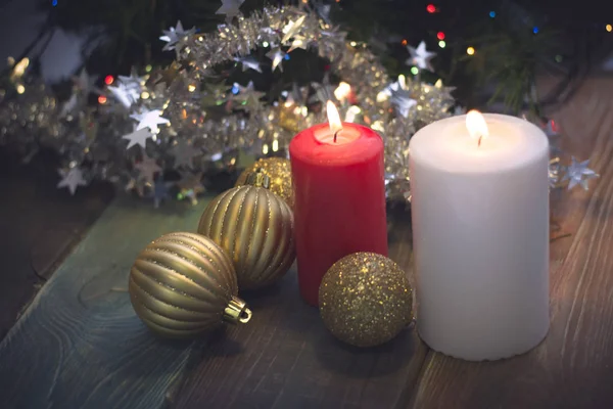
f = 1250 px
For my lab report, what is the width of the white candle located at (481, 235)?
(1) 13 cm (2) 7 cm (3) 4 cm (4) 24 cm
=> 2
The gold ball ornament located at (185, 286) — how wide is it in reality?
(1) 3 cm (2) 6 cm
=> 2
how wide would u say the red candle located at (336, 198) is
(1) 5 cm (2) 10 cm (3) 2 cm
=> 1
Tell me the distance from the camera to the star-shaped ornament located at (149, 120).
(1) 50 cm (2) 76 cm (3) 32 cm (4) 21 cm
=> 2
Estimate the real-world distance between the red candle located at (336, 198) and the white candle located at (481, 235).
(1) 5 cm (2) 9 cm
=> 2
